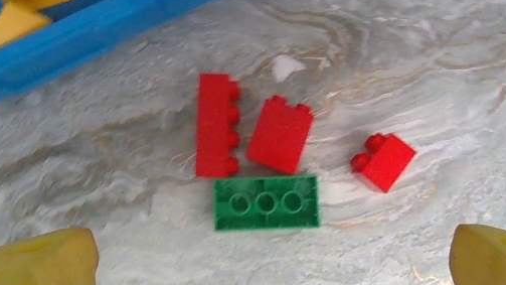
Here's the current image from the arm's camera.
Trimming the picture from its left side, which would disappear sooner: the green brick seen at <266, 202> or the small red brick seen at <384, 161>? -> The green brick.
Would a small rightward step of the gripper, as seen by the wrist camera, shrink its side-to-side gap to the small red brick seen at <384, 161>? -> Yes.
